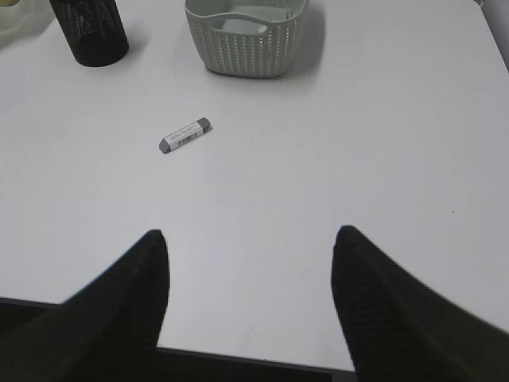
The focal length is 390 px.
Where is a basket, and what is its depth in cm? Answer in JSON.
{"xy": [247, 44], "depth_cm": 46.9}
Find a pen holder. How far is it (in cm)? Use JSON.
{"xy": [90, 33], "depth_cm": 50.9}
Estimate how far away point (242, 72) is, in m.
0.51
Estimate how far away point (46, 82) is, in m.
0.52
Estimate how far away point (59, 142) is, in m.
0.45
